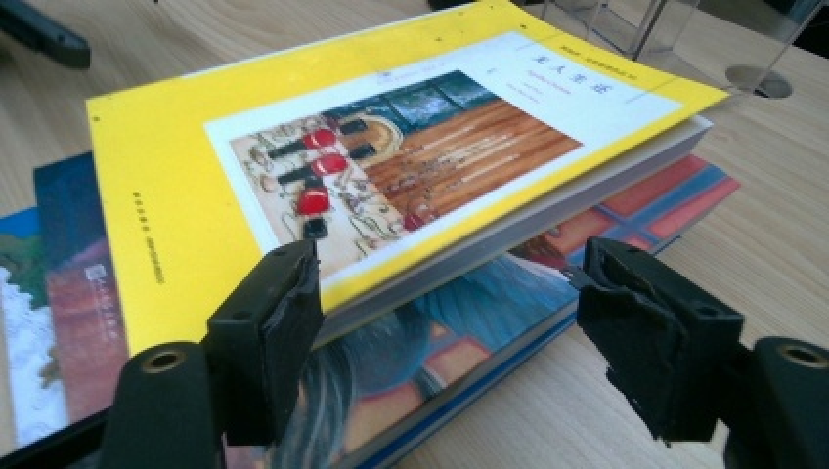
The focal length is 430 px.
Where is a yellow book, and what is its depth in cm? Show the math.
Pixel: (372, 141)
Endpoints: (109, 233), (700, 84)
Size in the image = sqrt((700 - 109)^2 + (233 - 84)^2) = 609 px
Actual size ≈ 22.8 cm
Distance = focal length * actual size / size in the image = 430 * 22.8 / 609 = 16.1 cm
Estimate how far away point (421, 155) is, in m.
0.161
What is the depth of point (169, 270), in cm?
12.8
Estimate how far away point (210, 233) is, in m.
0.137
